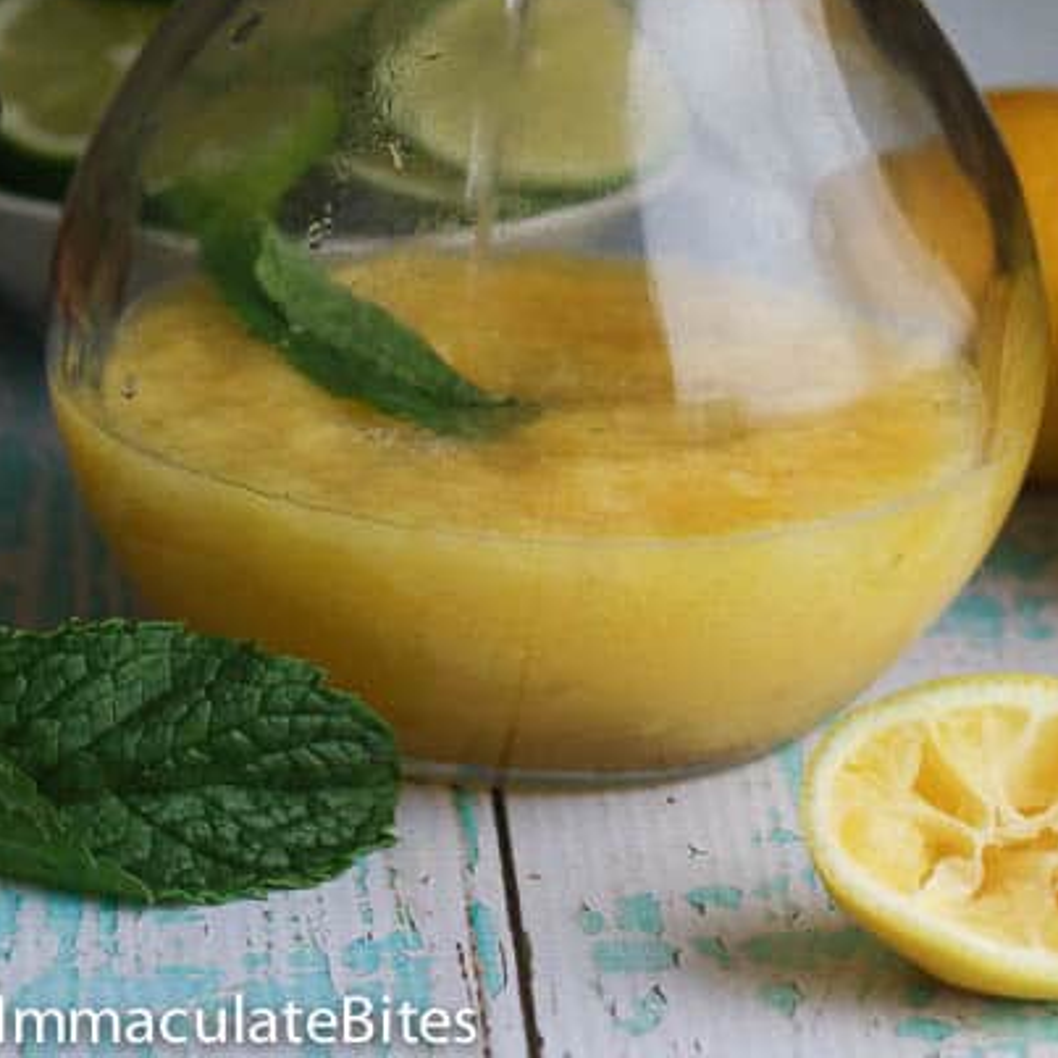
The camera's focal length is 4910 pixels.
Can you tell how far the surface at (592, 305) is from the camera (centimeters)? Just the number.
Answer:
68.0
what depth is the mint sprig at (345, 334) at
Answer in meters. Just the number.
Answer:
0.679
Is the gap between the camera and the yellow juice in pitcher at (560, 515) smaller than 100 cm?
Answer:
Yes
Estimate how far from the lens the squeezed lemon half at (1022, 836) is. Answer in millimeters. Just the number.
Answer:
663
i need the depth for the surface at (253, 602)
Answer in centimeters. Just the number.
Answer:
68.3
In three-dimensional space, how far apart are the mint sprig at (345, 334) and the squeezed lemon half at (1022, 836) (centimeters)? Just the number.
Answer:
11.5
